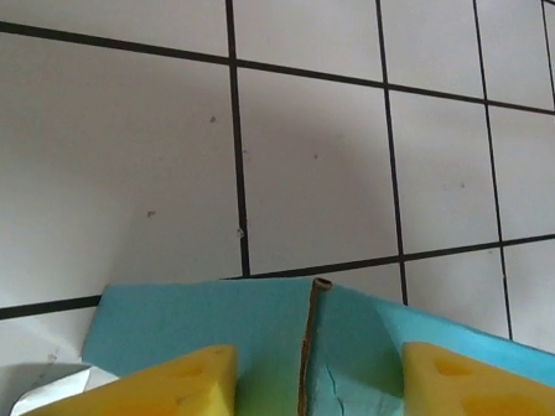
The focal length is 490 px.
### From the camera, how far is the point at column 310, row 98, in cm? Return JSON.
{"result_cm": 24.9}

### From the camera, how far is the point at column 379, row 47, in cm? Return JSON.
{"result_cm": 28.0}

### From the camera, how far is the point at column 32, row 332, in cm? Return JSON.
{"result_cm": 17.5}

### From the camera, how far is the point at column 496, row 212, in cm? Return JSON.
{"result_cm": 32.9}

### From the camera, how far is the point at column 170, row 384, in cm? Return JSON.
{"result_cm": 7.6}

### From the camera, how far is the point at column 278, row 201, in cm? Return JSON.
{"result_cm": 23.4}

